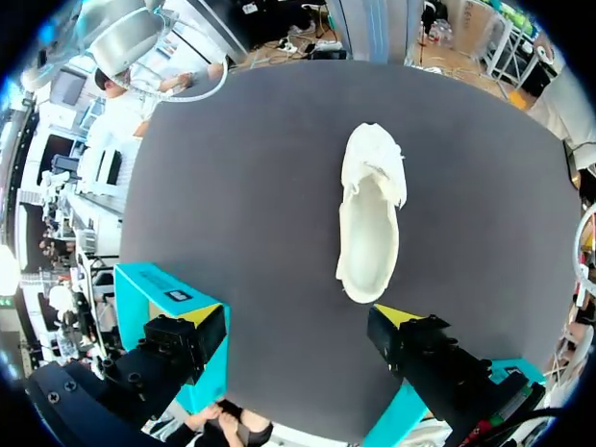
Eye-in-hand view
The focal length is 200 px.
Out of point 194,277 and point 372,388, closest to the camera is point 372,388.
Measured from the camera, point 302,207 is 0.381 m away.
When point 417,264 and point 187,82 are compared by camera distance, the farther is point 187,82.
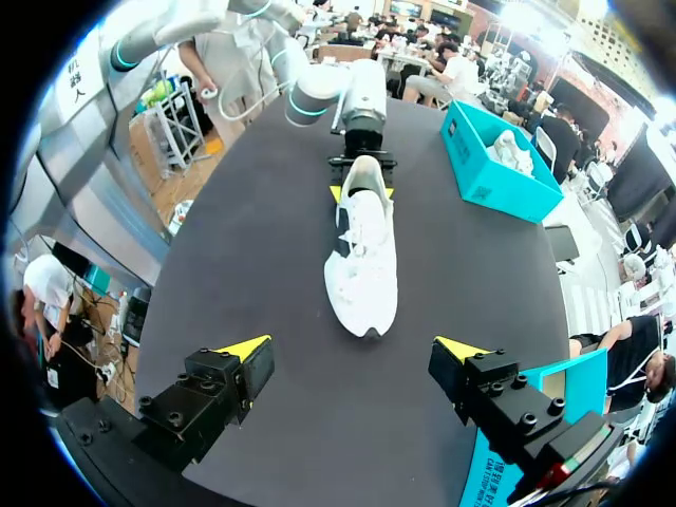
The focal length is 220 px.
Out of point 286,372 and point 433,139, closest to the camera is point 286,372.
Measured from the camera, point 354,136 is 0.350 m away.
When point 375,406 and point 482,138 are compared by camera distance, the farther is point 482,138.
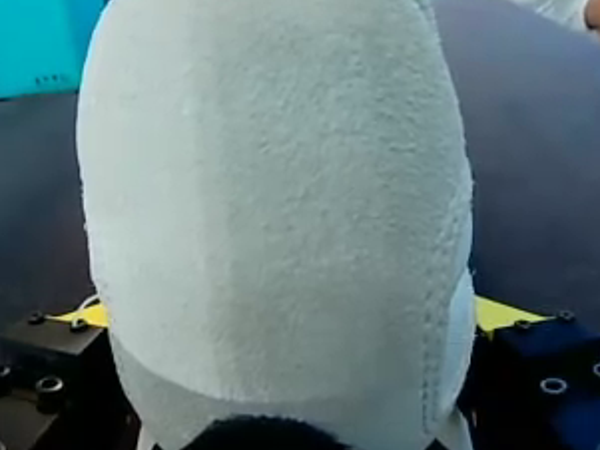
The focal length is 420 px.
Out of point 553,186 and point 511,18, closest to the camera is point 553,186.
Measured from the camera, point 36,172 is 0.252 m away.
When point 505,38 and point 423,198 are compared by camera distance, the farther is point 505,38.
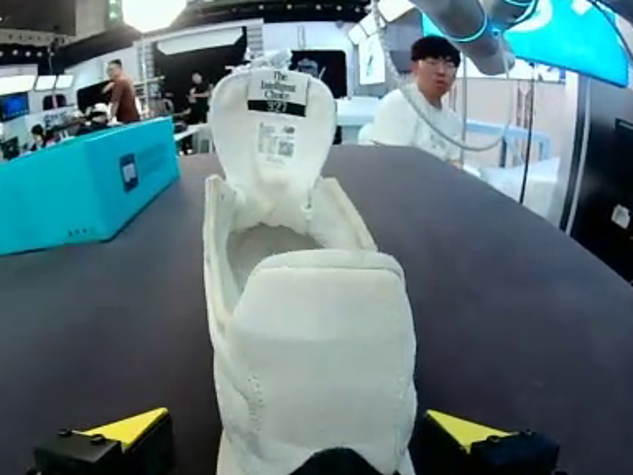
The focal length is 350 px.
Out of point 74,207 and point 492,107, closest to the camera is point 74,207.
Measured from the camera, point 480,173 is 2.177 m away.
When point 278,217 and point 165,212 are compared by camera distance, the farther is point 165,212.
